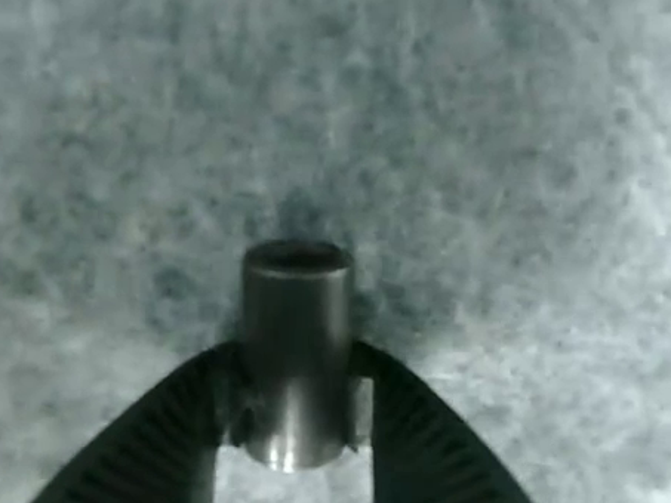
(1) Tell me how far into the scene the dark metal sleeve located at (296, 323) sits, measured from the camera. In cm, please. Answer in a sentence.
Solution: The depth is 10.7 cm.
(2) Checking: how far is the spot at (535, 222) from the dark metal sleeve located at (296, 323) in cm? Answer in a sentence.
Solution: My estimate is 4.7 cm.
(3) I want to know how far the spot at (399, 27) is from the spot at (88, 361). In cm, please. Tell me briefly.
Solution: About 7.8 cm apart.
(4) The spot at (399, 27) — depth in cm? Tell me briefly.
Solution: 10.7 cm from the camera.
